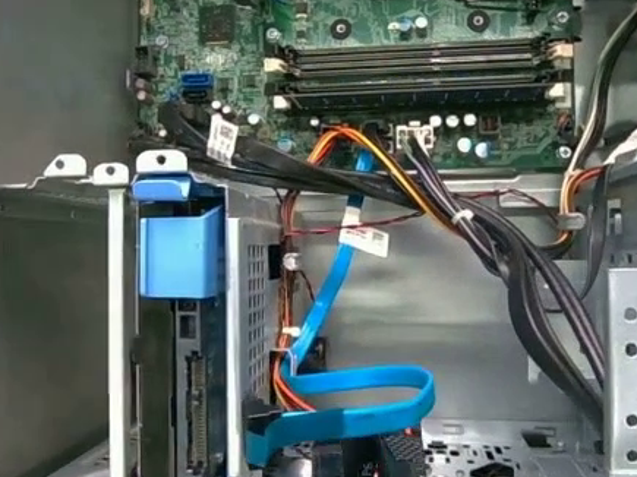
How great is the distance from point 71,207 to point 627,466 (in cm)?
24.9

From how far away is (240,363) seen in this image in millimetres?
201

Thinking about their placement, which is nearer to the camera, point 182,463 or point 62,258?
point 182,463

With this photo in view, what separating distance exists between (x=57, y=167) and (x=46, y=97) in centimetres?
7.1

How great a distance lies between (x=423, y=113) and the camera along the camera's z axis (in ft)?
1.025

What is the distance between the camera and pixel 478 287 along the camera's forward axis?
330 millimetres

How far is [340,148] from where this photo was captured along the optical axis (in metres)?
0.305

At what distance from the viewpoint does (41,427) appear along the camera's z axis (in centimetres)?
23.8

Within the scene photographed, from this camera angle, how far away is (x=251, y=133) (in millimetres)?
330

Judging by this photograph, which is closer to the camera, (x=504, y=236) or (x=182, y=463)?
(x=182, y=463)

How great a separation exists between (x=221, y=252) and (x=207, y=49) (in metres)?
0.181

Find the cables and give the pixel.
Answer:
(352, 392)

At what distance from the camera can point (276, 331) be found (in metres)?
0.258

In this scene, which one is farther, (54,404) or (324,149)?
(324,149)

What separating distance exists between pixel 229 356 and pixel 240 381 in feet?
0.036

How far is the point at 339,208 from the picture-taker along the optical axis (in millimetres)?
324

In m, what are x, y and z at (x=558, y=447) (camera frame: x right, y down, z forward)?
(0.129, 0.112, 0.309)

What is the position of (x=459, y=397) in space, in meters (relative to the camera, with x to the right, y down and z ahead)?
(0.080, 0.091, 0.330)
